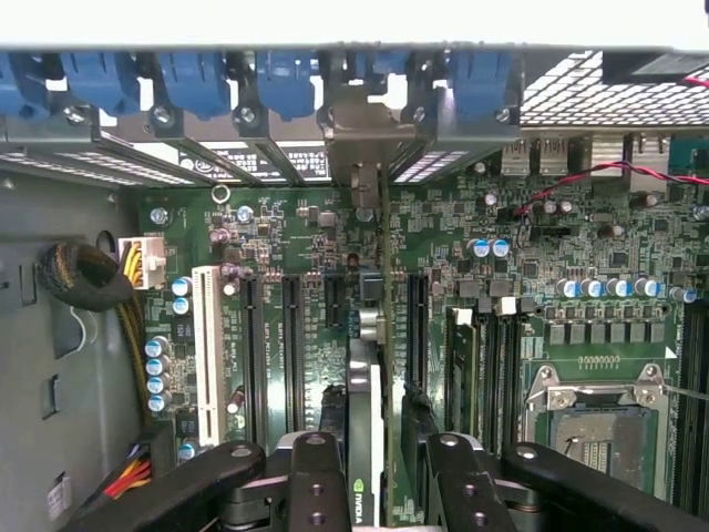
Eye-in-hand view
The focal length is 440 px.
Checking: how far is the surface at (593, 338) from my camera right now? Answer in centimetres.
21.9 cm
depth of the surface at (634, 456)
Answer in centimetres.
22.8 cm
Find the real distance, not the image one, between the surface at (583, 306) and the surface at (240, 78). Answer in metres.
0.198 m
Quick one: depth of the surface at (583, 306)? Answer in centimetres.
22.1 cm
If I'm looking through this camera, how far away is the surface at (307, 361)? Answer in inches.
8.7 in
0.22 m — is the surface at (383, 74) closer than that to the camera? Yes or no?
yes
